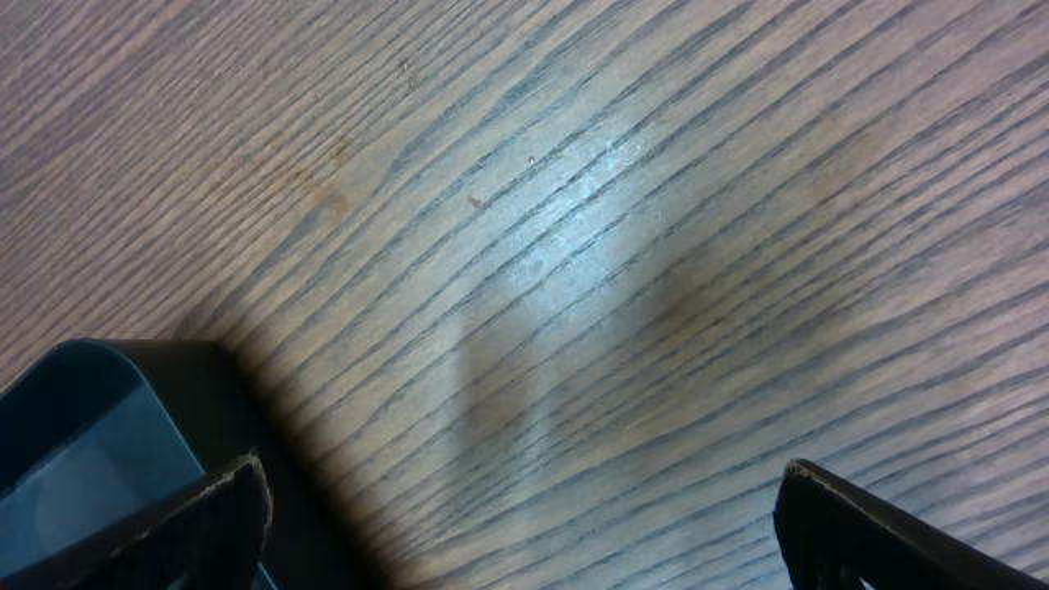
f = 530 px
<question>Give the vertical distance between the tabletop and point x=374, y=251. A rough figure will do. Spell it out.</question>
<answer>zero centimetres</answer>
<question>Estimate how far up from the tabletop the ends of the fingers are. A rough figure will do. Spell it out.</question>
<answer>eight centimetres</answer>
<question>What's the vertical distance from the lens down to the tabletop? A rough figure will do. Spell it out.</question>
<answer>seventeen centimetres</answer>
